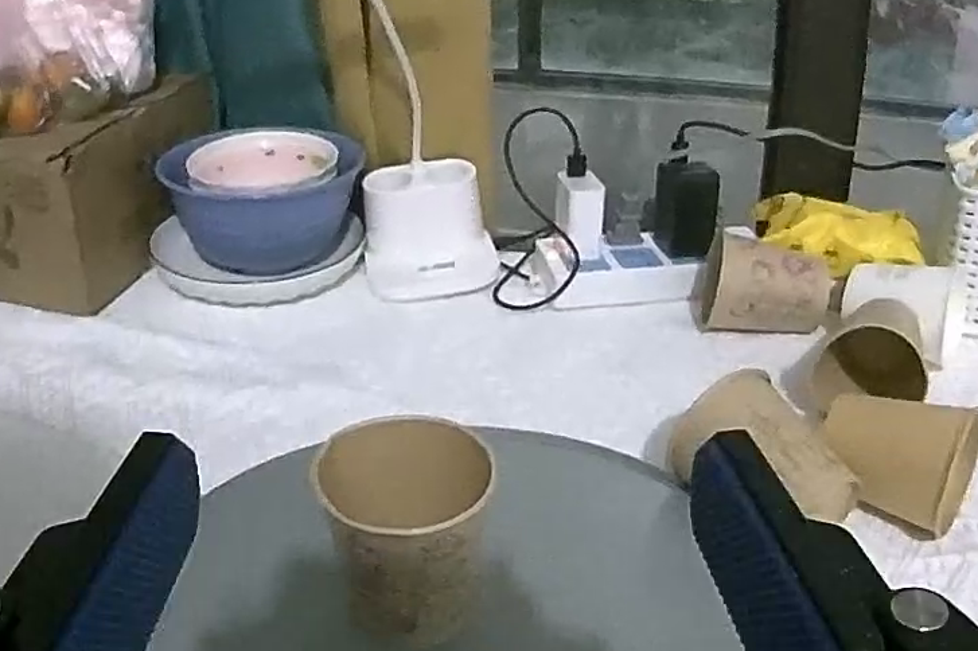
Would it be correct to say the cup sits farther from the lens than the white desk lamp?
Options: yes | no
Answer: no
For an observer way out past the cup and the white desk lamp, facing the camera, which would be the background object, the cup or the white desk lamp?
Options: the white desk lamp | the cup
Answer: the cup
